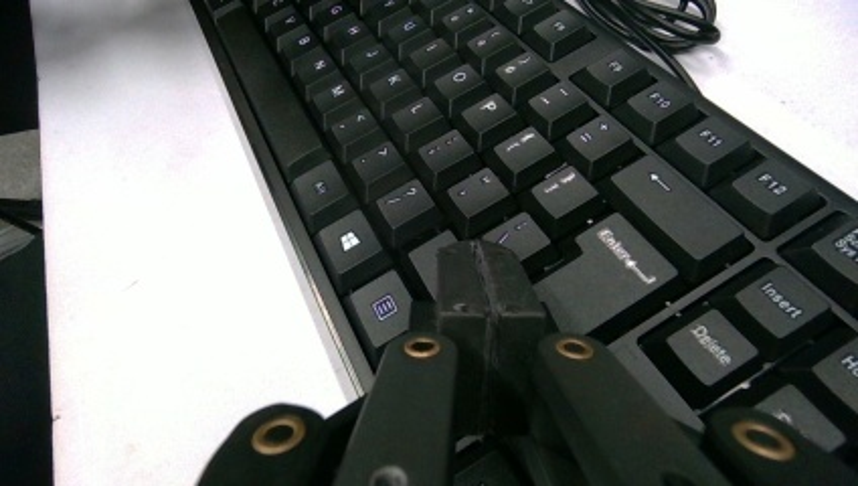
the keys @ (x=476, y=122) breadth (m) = 0.017
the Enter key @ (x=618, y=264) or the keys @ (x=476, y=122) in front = Enter key
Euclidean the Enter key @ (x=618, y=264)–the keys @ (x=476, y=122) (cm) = 6.2
